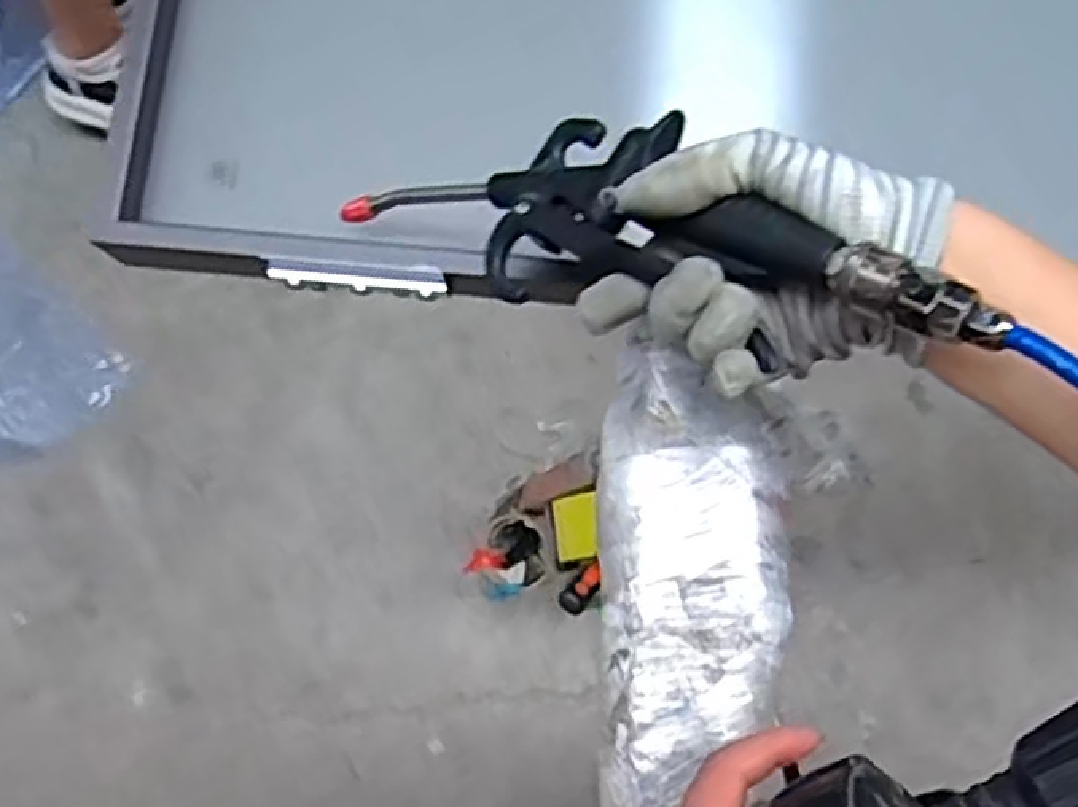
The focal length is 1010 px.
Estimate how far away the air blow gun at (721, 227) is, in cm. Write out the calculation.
Edges: (351, 222), (965, 286)
Actual size ~ 25.2 cm
Size in the image = sqrt((965 - 351)**2 + (286 - 222)**2) = 617 px
Distance = focal length * actual size / size in the image = 1010 * 25.2 / 617 = 41.3 cm
